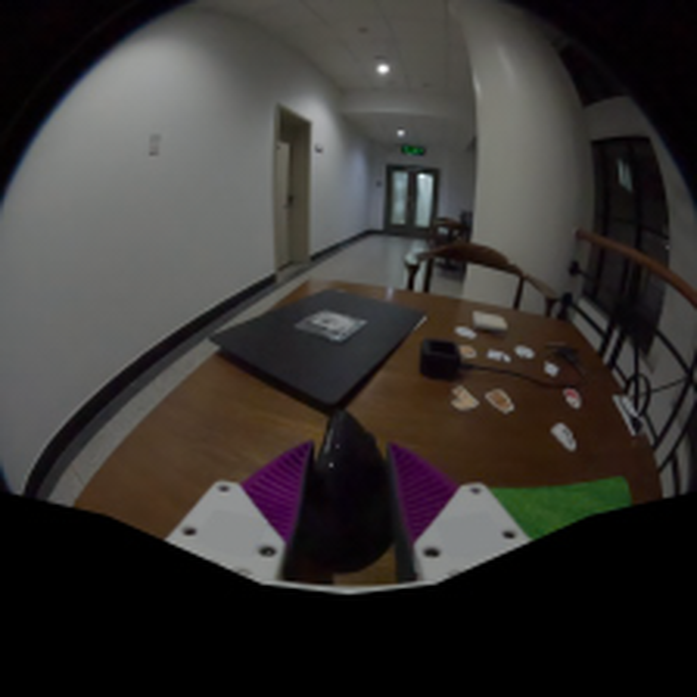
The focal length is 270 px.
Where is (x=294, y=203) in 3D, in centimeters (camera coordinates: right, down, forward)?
(-70.6, -184.6, 310.6)

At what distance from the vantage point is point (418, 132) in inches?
157.09

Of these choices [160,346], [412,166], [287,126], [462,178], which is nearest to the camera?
[160,346]

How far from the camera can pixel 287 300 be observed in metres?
0.532

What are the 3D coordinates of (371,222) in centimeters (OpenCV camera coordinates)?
(57.0, -313.9, 632.8)

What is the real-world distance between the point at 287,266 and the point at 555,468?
3742 mm

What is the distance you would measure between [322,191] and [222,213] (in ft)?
6.963

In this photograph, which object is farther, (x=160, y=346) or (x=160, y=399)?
(x=160, y=346)

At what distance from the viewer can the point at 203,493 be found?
0.176 m

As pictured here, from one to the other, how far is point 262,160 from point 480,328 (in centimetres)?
257.2

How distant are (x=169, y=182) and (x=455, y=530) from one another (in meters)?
1.980

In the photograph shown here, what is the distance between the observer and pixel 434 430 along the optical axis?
0.254 metres

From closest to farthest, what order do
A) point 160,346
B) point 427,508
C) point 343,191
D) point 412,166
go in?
1. point 427,508
2. point 160,346
3. point 343,191
4. point 412,166

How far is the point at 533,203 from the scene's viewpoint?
1.013 meters

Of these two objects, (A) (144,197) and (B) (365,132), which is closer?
(A) (144,197)

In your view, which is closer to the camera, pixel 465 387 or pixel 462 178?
pixel 465 387

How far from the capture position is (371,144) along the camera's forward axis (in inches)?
202.88

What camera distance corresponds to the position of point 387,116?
10.898 ft

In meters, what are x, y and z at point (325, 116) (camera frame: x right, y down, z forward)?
(-0.340, -3.276, 2.780)

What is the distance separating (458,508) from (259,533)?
7.1 cm

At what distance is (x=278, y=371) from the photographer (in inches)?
11.93

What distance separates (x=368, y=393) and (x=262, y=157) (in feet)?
8.717

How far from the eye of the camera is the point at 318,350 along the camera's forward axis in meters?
0.352
